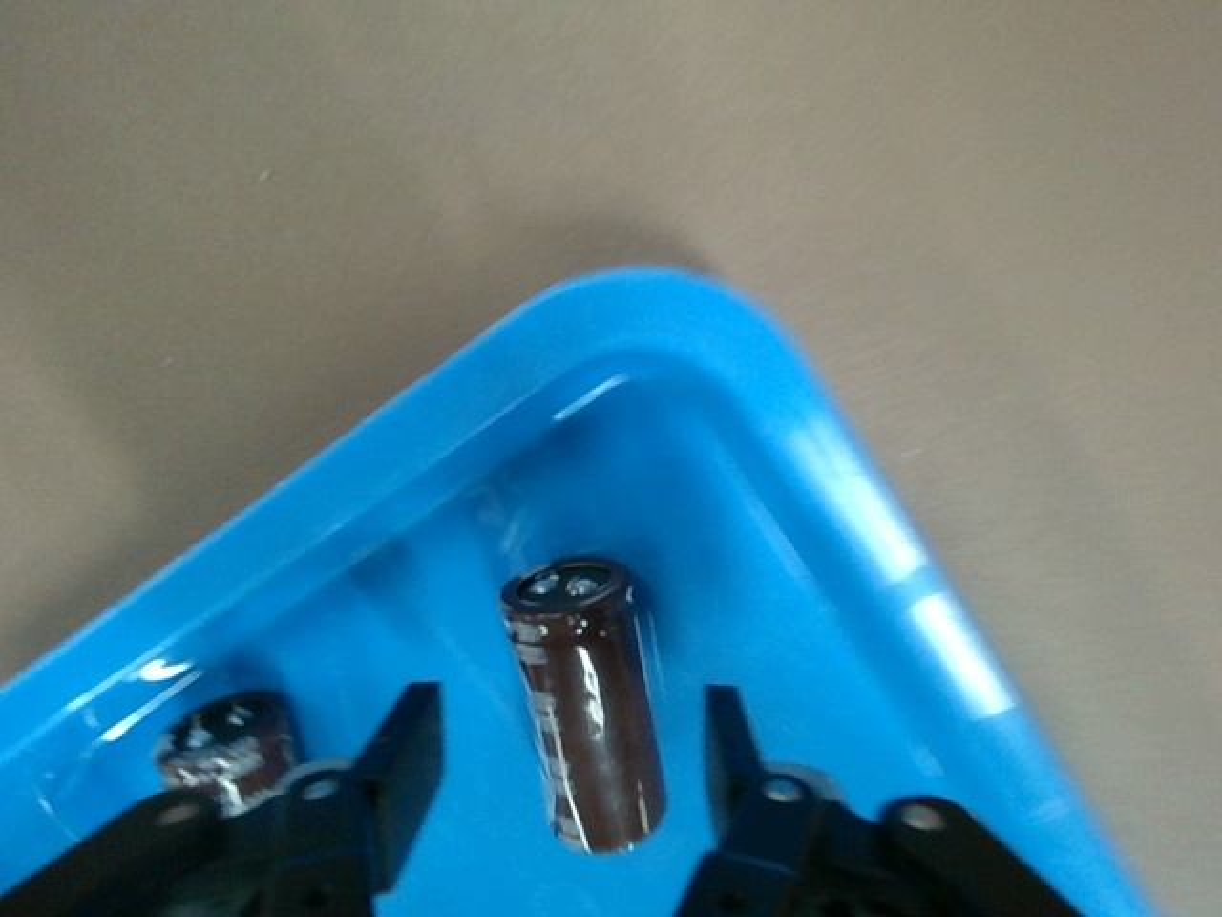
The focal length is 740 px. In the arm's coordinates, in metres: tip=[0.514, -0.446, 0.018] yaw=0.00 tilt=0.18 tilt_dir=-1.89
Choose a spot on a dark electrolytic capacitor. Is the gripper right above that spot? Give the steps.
Dark electrolytic capacitor: pixel (569, 621)
Going straight down, the gripper lands at: (570, 746)
Gap right in the image ≈ 0.002 m
Gap up in the image ≈ 0.034 m
Image right, in the arm's axes = (cos(yaw), sin(yaw)) = (cos(0.00), sin(0.00)) = (1.000, 0.000)
Image up, in the arm's axes = (-sin(yaw), cos(yaw)) = (0.000, 1.000)
Move = gap right × image right + gap up × image up = 0.002 × (1.000, 0.000) + 0.034 × (0.000, 1.000) = (0.002, 0.034) m
New position = tip + move = (0.514, -0.446) + (0.002, 0.034) = (0.516, -0.412) m
Distance to move = √(0.002² + 0.034²) = 0.034 m
Lined up (within 0.02 m)? 0.034 ≥ 0.02, so no
